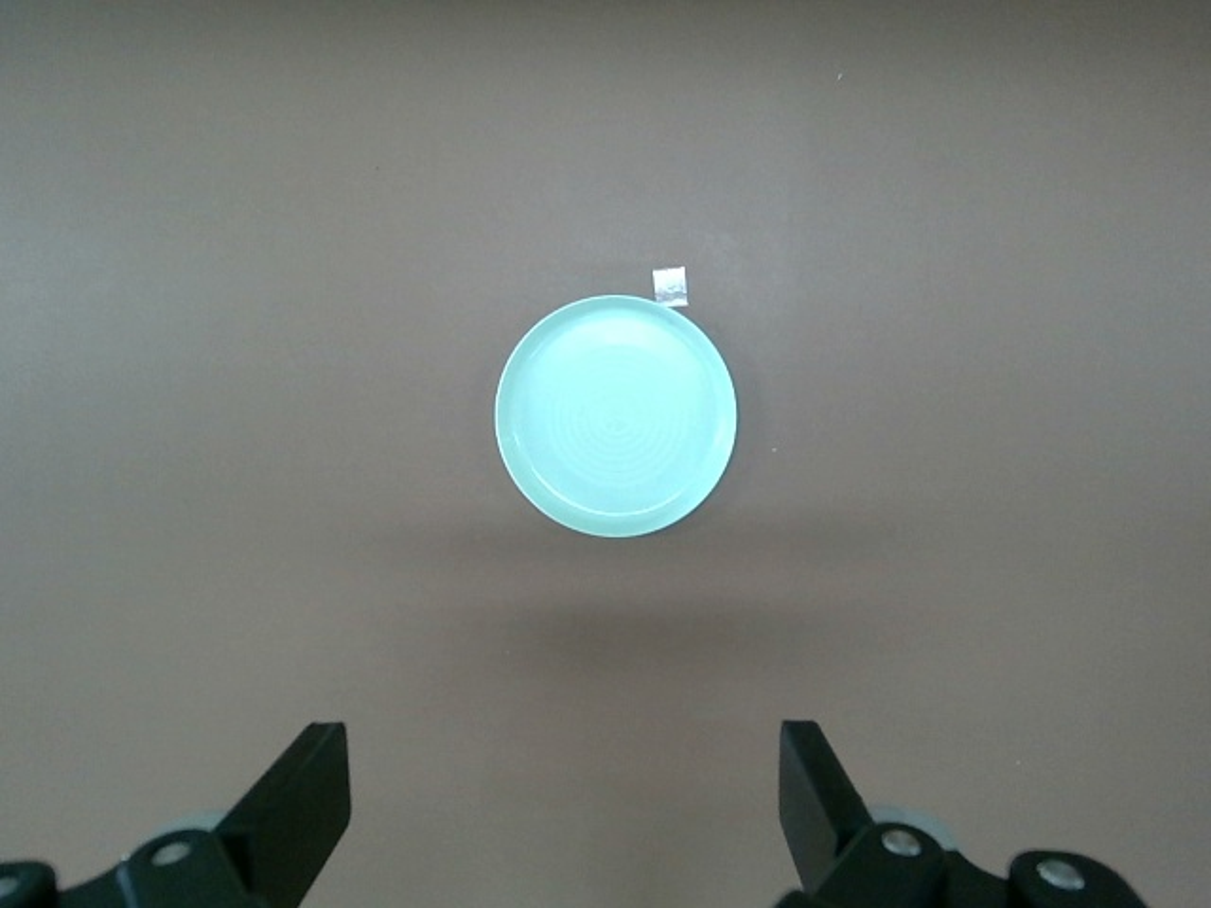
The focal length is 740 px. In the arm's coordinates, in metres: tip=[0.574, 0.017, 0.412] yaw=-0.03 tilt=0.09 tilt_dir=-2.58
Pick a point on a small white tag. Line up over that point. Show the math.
Small white tag: pixel (665, 282)
Going straight down, the gripper lands at: (640, 466)
Gap right in the picture: about 0.021 m
Gap up in the picture: about 0.142 m
Picture right, in the arm's axes = (cos(yaw), sin(yaw)) = (cos(-0.03), sin(-0.03)) = (1.000, -0.030)
Picture up, in the arm's axes = (-sin(yaw), cos(yaw)) = (0.030, 1.000)
Move = gap right * picture right + gap up * picture up = 0.021 * (1.000, -0.030) + 0.142 * (0.030, 1.000) = (0.025, 0.141) m
New position = tip + move = (0.574, 0.017) + (0.025, 0.141) = (0.599, 0.158) m
Length of the move = sqrt(0.025^2 + 0.141^2) = 0.143 m
Lined up before the move (within 0.02 m)? 0.143 >= 0.02, so no
